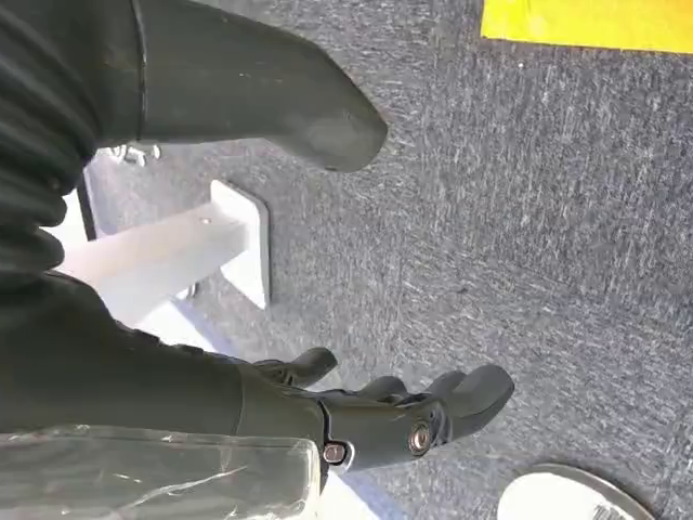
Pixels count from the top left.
I want to know how far pixel (474, 465) is from the camera. A rough figure will do.

85 cm.

Pixel (681, 247) is how far from the camera? A rough figure will do.

49 cm.

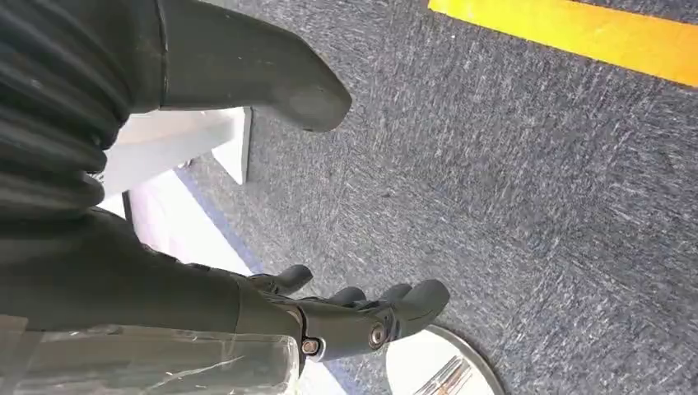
I want to know how far pixel (638, 369) is from the camera. A rough figure will do.

52 cm.

Pixel (486, 243) is how far from the camera? A rough figure will do.

66 cm.

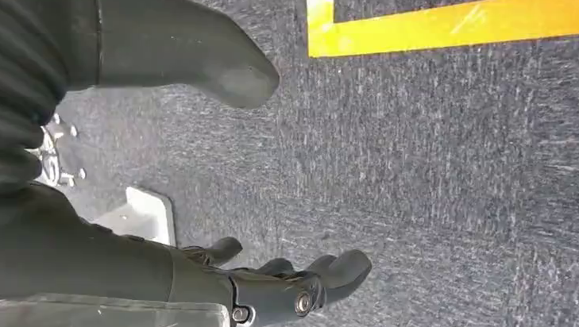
I want to know how far pixel (515, 142) is from the camera. A rough figure will do.

50 cm.

Pixel (425, 301) is how far from the camera? A rough figure will do.

64 cm.

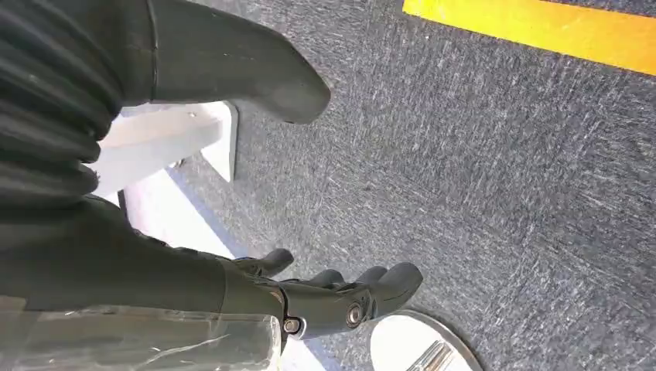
I want to know how far pixel (377, 212) is from the camera. A rough figure will do.

80 cm.

Pixel (185, 137) is how far from the camera? A rough figure will do.

112 cm.

